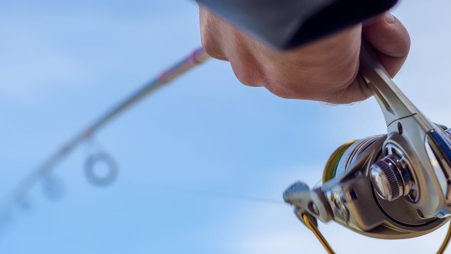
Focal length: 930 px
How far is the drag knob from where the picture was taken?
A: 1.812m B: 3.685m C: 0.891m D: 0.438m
D
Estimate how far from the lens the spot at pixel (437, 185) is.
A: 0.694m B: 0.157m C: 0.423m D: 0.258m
C
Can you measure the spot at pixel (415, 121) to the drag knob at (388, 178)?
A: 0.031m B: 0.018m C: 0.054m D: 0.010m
A
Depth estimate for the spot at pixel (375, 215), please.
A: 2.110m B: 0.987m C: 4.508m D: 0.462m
D
